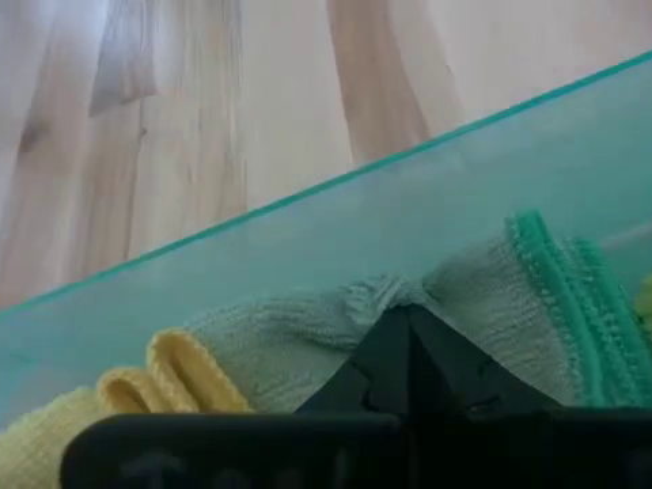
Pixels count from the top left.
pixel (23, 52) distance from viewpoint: 272 mm
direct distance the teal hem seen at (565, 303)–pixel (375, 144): 86 mm
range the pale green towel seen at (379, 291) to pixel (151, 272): 97 mm
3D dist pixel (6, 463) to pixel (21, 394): 70 mm
